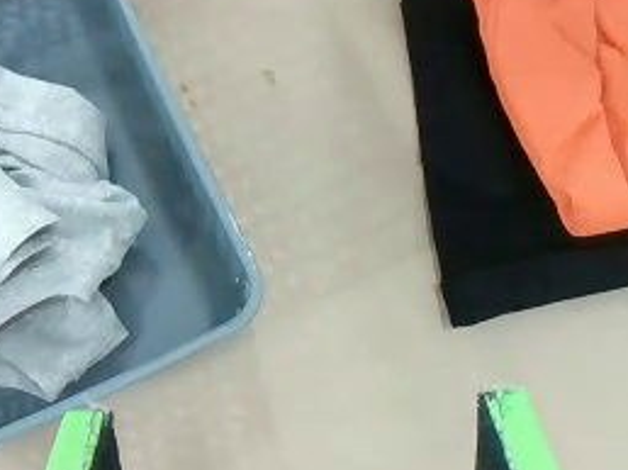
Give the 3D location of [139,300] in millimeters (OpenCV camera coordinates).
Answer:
(-109, 42, 546)

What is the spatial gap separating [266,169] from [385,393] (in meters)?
0.162

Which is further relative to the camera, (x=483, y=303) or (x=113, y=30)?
(x=113, y=30)

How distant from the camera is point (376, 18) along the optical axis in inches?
23.21

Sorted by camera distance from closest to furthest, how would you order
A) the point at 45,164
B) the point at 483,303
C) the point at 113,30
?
1. the point at 45,164
2. the point at 483,303
3. the point at 113,30

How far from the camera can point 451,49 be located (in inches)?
22.23

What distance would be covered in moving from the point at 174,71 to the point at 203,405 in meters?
0.220

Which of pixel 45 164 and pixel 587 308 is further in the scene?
pixel 587 308

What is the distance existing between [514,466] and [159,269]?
447 mm

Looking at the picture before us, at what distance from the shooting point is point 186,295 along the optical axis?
1.795 feet

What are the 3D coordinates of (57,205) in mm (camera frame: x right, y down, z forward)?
(-144, -15, 481)

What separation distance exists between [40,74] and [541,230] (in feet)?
1.134

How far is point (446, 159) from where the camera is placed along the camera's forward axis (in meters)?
0.558

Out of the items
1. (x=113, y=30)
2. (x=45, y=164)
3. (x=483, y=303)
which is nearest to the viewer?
(x=45, y=164)

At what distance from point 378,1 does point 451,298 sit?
21.1 centimetres

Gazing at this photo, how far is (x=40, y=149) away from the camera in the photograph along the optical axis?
1.651ft

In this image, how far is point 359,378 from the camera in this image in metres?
0.548

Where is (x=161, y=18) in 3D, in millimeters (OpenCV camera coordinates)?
(-104, -148, 584)

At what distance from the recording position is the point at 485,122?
55.6cm

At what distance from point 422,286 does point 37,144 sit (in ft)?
0.833

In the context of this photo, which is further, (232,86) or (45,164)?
(232,86)

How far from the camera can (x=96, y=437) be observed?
0.132 m

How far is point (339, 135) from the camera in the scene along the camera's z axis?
57.4 centimetres
